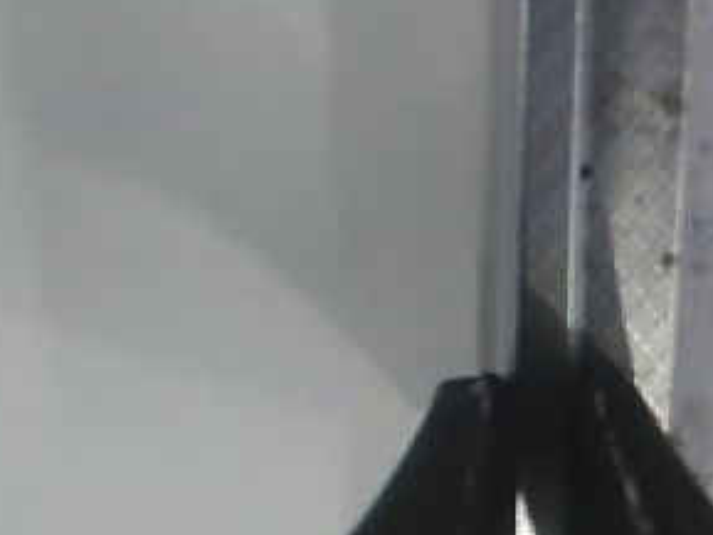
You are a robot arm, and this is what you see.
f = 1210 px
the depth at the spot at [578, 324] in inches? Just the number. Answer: 4.7
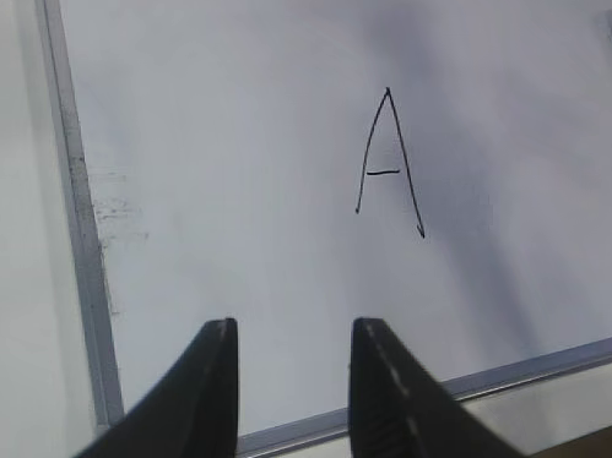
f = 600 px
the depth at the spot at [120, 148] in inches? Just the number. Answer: 17.2
